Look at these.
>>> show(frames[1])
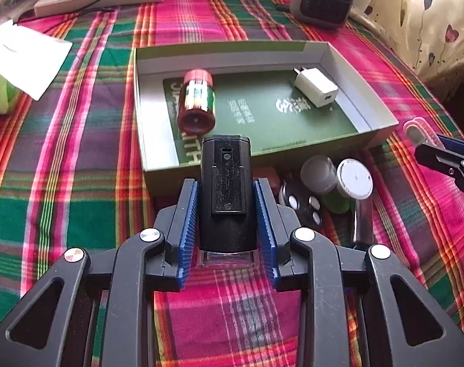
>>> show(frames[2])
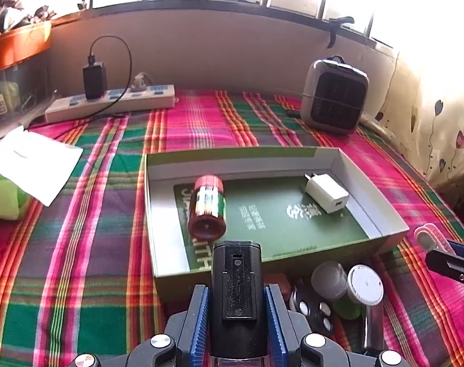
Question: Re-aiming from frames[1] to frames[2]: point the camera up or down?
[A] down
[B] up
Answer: [B]

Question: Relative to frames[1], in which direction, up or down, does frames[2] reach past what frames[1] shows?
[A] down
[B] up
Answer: [B]

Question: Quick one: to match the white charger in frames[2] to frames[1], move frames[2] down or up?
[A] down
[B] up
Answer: [B]

